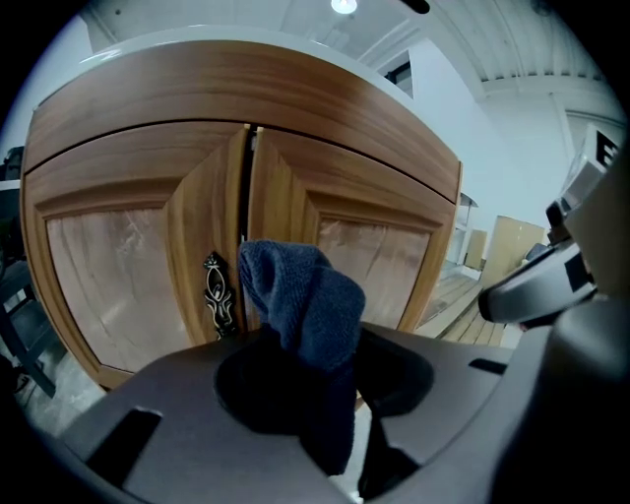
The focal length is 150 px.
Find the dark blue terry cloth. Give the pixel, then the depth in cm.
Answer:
(302, 294), 6.4 cm

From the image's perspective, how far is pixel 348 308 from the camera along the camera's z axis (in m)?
0.071

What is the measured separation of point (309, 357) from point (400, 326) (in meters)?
0.230

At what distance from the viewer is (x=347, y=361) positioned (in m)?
0.062

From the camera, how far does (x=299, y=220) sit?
0.316 feet

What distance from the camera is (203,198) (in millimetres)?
70

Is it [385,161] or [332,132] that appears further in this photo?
[385,161]

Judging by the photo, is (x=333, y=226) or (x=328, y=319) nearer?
(x=328, y=319)

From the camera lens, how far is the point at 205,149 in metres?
0.062

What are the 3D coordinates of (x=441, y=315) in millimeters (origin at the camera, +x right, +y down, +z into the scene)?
(699, 359, 653)

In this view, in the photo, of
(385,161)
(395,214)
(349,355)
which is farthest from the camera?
(395,214)

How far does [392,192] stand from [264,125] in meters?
0.112

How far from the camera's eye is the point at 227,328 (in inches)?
3.70

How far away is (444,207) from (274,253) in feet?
0.739

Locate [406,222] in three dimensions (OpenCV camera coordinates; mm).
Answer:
(95, -31, 143)

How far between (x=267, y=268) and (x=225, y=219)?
0.137ft

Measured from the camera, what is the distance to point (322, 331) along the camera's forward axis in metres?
0.061

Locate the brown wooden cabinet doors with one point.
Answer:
[129, 266]

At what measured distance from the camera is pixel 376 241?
13.9 centimetres
